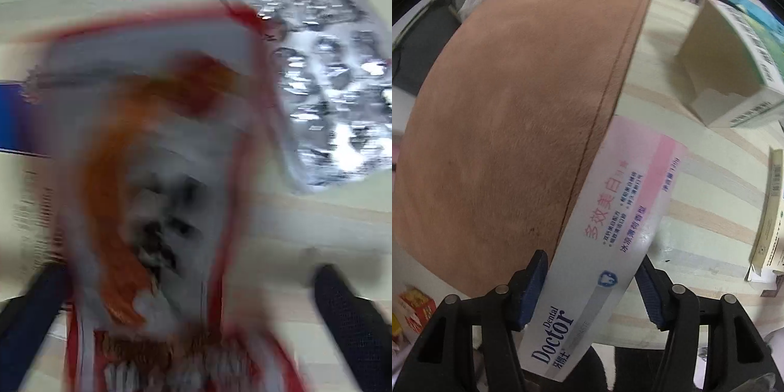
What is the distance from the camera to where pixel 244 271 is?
0.382 feet

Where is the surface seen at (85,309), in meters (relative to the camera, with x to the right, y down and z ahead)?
(-0.040, 0.041, 0.106)

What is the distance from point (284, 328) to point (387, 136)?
86mm

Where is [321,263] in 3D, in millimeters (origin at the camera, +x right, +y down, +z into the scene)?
(48, 26, 114)

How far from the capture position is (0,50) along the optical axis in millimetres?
119

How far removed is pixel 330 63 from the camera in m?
0.108

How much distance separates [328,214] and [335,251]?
0.015 m

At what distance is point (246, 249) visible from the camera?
0.116 meters

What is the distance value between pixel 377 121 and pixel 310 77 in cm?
3.2

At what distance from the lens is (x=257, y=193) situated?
114mm

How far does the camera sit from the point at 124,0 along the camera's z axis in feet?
0.367

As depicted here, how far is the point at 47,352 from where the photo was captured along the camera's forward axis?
0.127 meters

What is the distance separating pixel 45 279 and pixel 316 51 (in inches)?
4.98

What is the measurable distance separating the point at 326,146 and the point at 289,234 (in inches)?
1.40

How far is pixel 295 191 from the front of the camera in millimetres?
113

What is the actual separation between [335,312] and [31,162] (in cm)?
12.7

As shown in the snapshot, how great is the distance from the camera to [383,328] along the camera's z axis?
0.221ft

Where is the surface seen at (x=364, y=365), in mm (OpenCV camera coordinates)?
(44, 45, 66)
